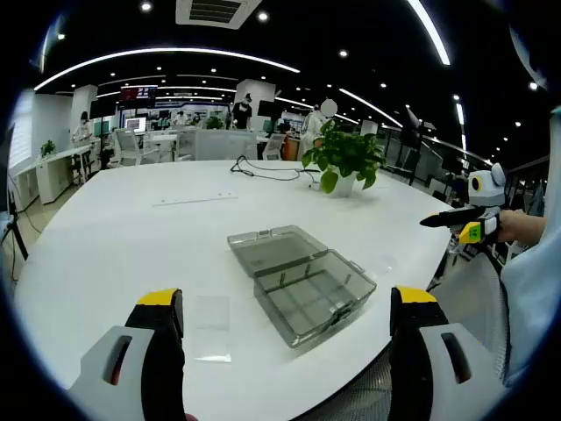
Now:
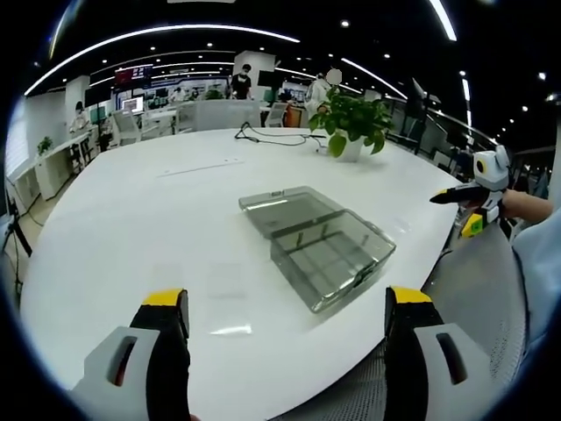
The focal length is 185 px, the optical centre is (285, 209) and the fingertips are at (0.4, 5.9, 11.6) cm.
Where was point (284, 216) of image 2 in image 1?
[269, 255]
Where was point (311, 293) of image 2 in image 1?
[288, 331]
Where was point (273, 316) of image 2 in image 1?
[252, 348]
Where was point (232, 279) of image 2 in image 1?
[217, 312]
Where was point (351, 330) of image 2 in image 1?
[327, 364]
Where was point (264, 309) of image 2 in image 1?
[245, 342]
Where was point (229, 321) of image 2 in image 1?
[213, 350]
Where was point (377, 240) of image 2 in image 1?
[359, 279]
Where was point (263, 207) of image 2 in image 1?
[250, 246]
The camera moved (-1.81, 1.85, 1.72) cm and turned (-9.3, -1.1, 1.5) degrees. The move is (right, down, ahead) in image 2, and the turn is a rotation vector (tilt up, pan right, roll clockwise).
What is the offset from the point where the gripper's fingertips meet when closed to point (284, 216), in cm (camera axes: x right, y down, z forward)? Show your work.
Same point in image 1: (269, 255)
Lens distortion: small
Corrected for the turn = (269, 255) rotated by (9.3, 1.1, -1.5) degrees = (274, 224)
Disparity in x = 274 − 284 = -10 px
Pixels from centre = 274 − 285 = -11 px
Depth = (focal length × move right − pixels from centre × move ahead) ÷ disparity = (185 × (-1.81) − (-11) × 1.72) ÷ (-10) = (-334.85 − (-18.92)) ÷ (-10) = -315.93 ÷ (-10) = 31.6 cm
Right of the camera = (x − centre x) × depth ÷ focal length = (284 − 285) × 31.6 ÷ 185 = -0.2 cm
Down from the camera = (y − centre y) × depth ÷ focal length = (216 − 209) × 31.6 ÷ 185 = 1.2 cm
Offset = (right, down, depth) − fingertips = (-0.2, 1.2, 31.6) − (0.4, 5.9, 11.6) = (-0.6, -4.7, 20.0) cm
Would the fingertips close on that exact spot? no
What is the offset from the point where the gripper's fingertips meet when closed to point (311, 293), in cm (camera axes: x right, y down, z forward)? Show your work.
Same point in image 1: (288, 331)
Lens distortion: too large to triangulate
Depth by eye ≈ 18.5 cm
Right of the camera ≈ 2.9 cm
Down from the camera ≈ 9.1 cm
Offset = (right, down, depth) − fingertips = (2.9, 9.1, 18.5) − (0.4, 5.9, 11.6) = (2.5, 3.2, 6.9) cm
Would the fingertips close on that exact spot? no
